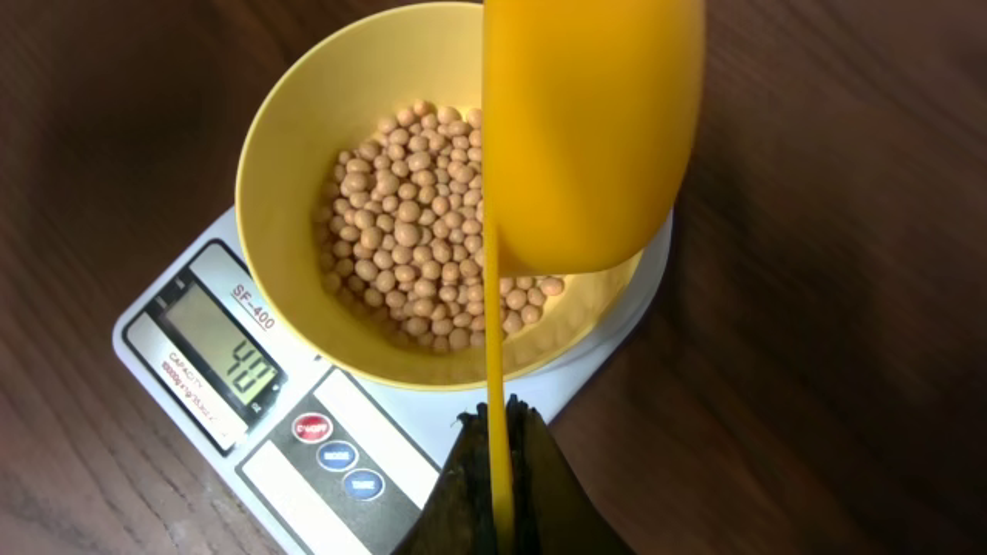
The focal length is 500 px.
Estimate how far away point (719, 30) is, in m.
0.257
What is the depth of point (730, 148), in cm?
24.1
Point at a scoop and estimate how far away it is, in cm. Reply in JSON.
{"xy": [591, 62], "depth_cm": 8.3}
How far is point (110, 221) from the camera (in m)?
0.227
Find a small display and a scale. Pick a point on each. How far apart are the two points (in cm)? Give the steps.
Small display: at (244, 369), depth ≈ 19.4 cm
Scale: at (324, 444), depth ≈ 18.7 cm
Gap across the image ≈ 4.3 cm
Depth gap = 19.4 - 18.7 = 0.7 cm
Distance = √(gap across the image² + depth gap²) = √(4.3² + 0.7²) = 4.4 cm
